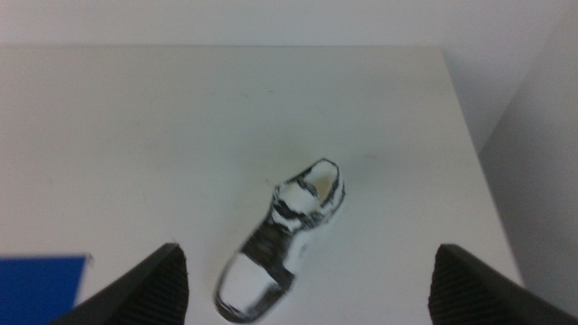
(1) Give the depth of the mat located at (41,280) relative to the camera.
Solution: 382 mm
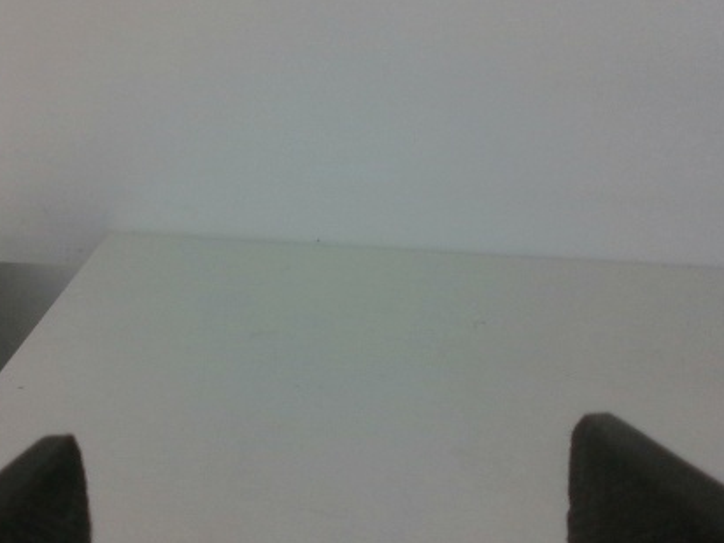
(2) Give the depth of pixel (461,246) relative to the camera.
Solution: 658 mm
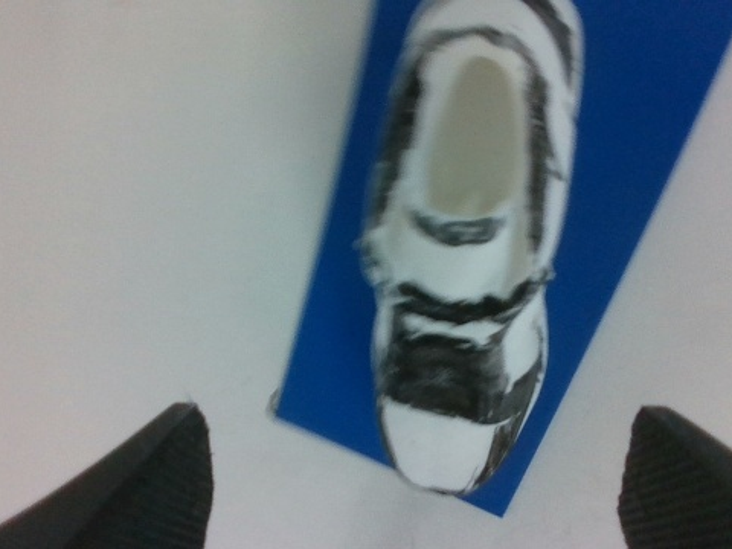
(3) Give the depth of the mat located at (621,214) relative to the camera.
Solution: 224 mm
